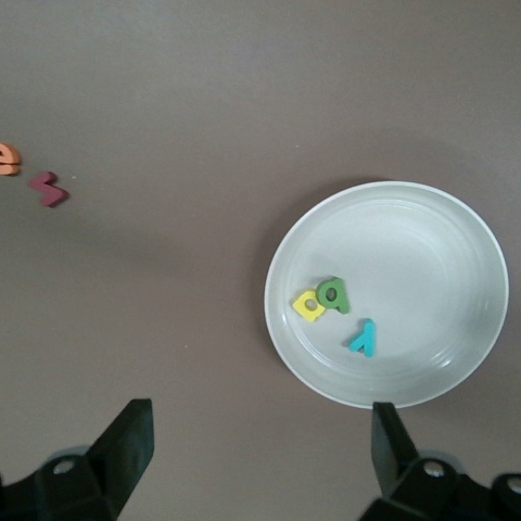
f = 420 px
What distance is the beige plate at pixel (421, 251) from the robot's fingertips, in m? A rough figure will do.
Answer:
0.23
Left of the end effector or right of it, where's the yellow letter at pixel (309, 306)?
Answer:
right
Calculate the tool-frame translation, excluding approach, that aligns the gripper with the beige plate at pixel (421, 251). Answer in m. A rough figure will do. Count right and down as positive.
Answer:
[0.12, -0.05]
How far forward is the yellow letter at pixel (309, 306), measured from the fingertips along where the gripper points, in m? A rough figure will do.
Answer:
0.20
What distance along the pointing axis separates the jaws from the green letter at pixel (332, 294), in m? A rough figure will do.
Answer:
0.20
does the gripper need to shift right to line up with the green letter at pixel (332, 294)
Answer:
Yes
